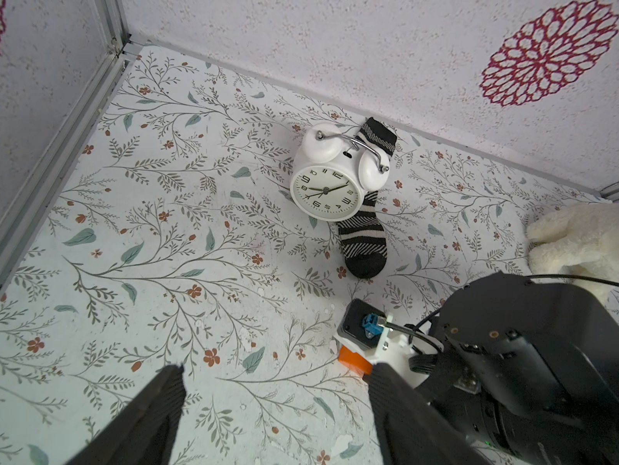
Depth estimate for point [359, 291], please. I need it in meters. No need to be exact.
0.39 meters
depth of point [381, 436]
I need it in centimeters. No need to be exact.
9 centimeters
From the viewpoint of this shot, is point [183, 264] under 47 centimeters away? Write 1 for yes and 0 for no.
1
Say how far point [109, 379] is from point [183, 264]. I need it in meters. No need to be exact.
0.13 meters
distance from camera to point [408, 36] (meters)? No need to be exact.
0.45 meters
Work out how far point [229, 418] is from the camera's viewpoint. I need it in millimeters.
275 millimeters
